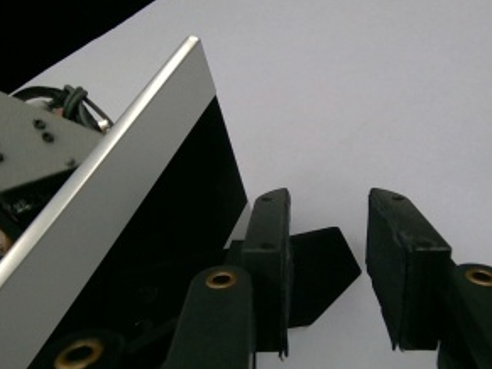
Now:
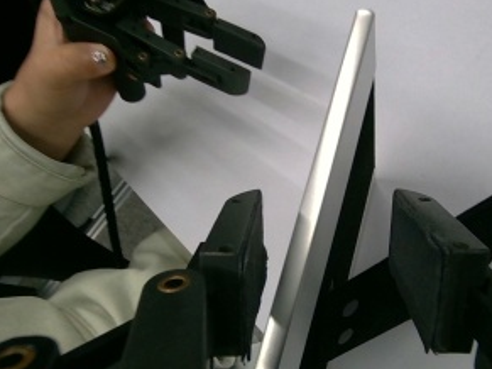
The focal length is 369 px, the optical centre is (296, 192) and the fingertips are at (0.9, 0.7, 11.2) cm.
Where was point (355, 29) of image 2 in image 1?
[183, 47]
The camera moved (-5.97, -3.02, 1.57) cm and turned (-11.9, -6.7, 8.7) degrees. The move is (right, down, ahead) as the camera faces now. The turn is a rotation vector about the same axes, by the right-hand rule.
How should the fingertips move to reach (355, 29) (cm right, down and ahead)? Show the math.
Same point in image 1: (183, 47)
Lens distortion: small
Corrected for the turn = (183, 47) rotated by (11.9, 6.7, -8.7) degrees = (192, -26)
Shift in x = 192 - 355 = -163 px
Pixels from centre = 192 - 296 = -104 px
Depth = (focal length · move right - pixels from centre · move ahead) / shift = (369 · (-5.97) - (-104) · 1.57) / (-163) = (-2202.93 - (-163.28)) / (-163) = -2039.65 / (-163) = 12.5 cm
Right of the camera = (x - centre x) · depth / focal length = (355 - 296) · 12.5 / 369 = 2.0 cm
Down from the camera = (y - centre y) · depth / focal length = (29 - 192) · 12.5 / 369 = -5.5 cm
From the fingertips = (right, down, depth) - fingertips = (2.0, -5.5, 12.5) - (0.9, 0.7, 11.2) = (1.1, -6.2, 1.3) cm
Between the fingers? no
